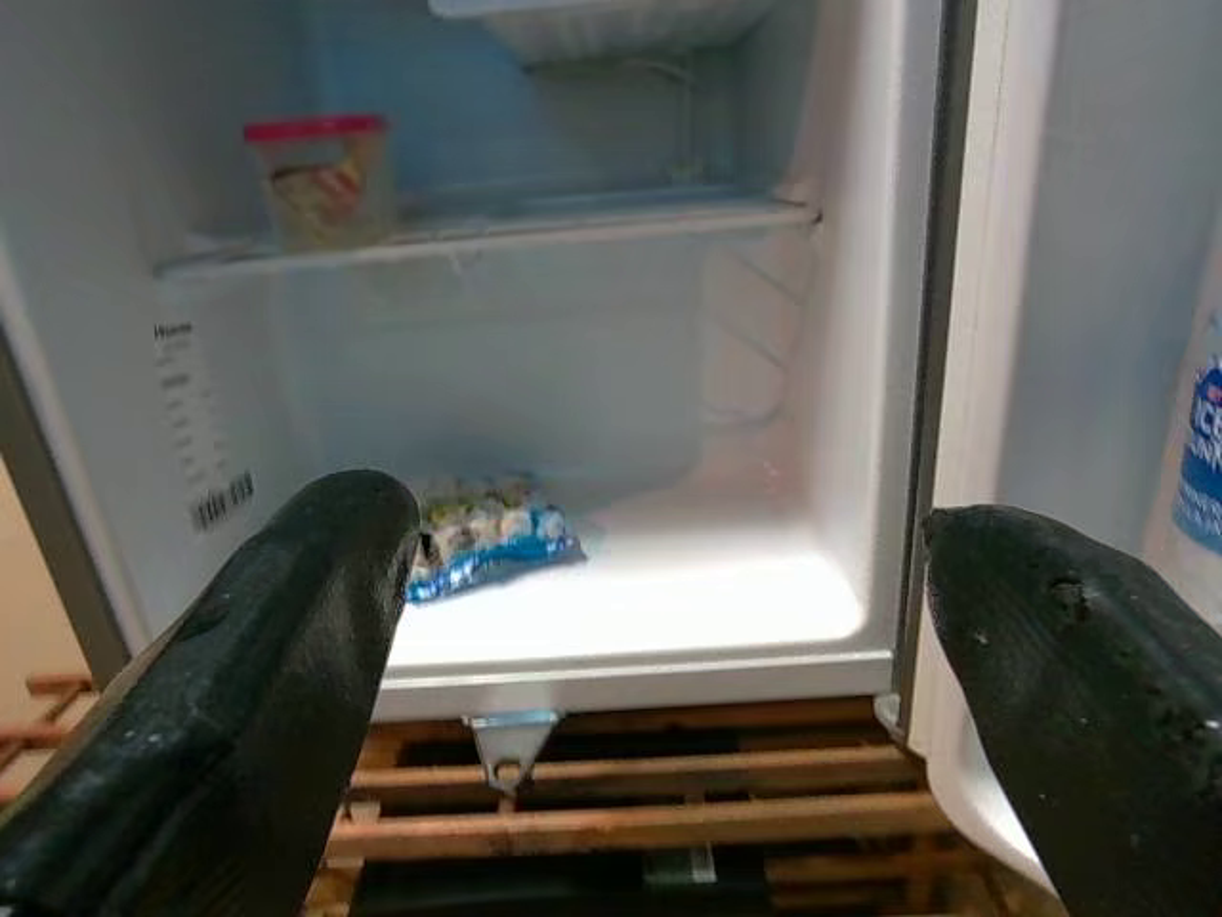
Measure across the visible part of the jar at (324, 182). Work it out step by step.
True span ≈ 6.7 cm
Endpoints: (263, 187), (389, 178)
Span in the image = √((389 − 263)² + (187 − 178)²) = 126 px
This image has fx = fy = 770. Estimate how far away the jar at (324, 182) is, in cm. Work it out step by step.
Distance from the camera = focal length × true span ÷ span in the image = 770 × 6.7 ÷ 126 = 40.9 cm
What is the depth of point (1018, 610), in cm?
8.0
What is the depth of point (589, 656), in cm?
38.8
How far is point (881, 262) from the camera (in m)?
0.32
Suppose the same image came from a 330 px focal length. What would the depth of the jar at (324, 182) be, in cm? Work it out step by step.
Distance from the camera = focal length × true span ÷ span in the image = 330 × 6.7 ÷ 126 = 17.5 cm
